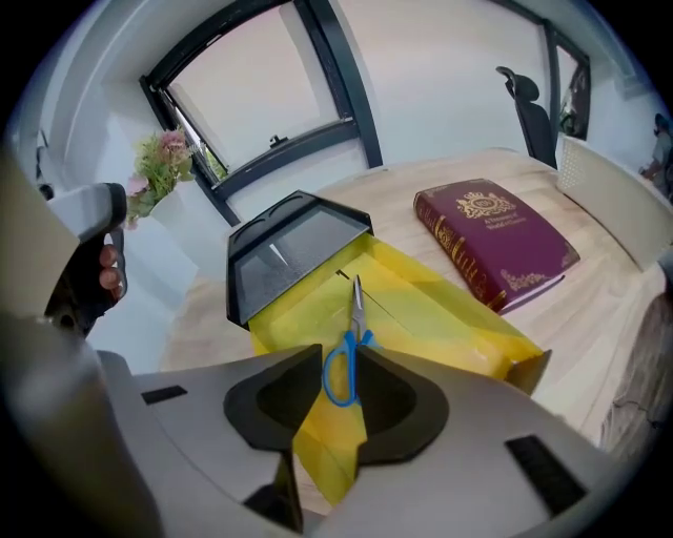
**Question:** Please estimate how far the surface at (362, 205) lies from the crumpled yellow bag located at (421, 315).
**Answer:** 29.2 cm

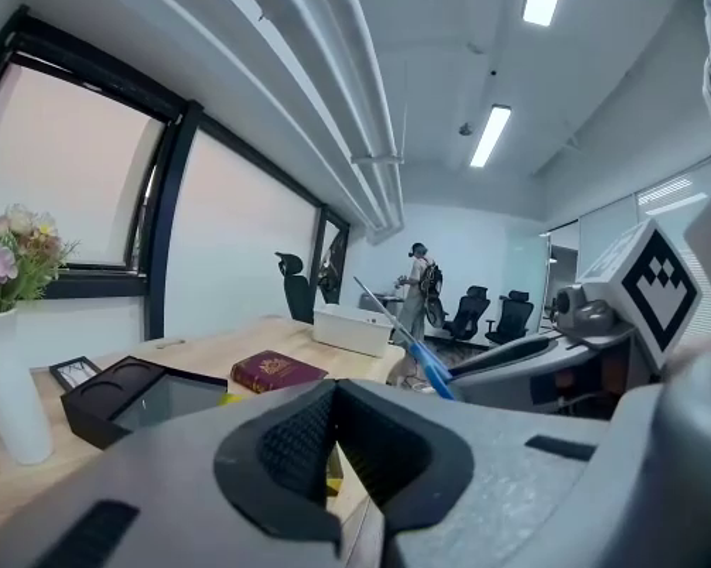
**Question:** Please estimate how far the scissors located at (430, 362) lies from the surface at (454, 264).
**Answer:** 401.7 cm

